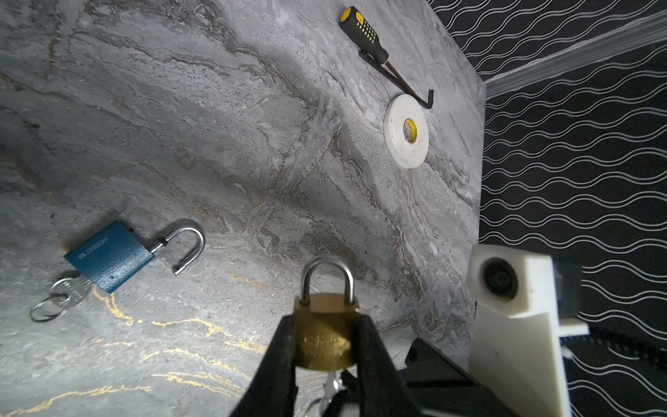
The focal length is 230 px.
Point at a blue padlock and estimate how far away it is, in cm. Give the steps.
Position in the image: (112, 255)
Edge pixels: (101, 230), (120, 284)
Size in the image = sqrt((120 - 101)^2 + (284 - 230)^2) = 57 px
Actual size: about 3.9 cm
Depth = focal length * actual size / size in the image = 230 * 3.9 / 57 = 15.7 cm
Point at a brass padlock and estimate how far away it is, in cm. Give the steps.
Position in the image: (325, 311)
Edge pixels: (293, 310), (358, 315)
Size in the image = sqrt((358 - 293)^2 + (315 - 310)^2) = 65 px
Actual size: about 2.4 cm
Depth = focal length * actual size / size in the image = 230 * 2.4 / 65 = 8.5 cm
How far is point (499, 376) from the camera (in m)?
0.13
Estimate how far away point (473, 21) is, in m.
0.55
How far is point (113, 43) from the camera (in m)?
0.18
